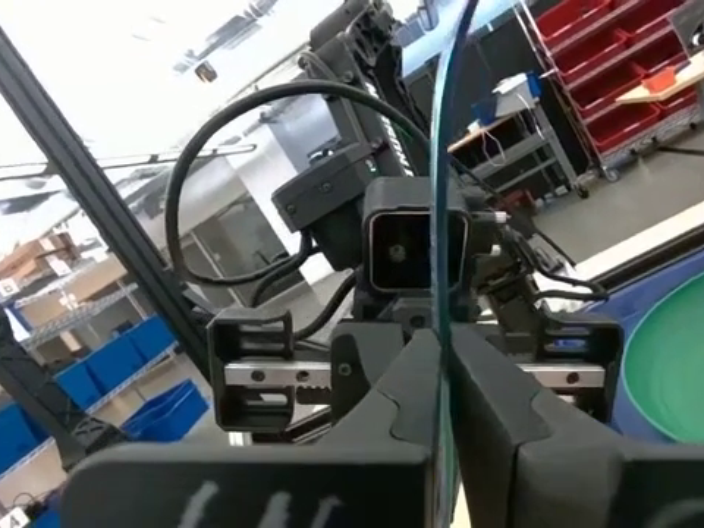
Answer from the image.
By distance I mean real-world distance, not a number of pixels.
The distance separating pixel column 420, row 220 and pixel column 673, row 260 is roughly 392 millimetres.
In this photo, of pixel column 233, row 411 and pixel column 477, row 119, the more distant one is pixel column 477, row 119.
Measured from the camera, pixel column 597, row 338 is 203 millimetres away.
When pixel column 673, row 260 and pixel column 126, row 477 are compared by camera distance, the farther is pixel column 673, row 260.
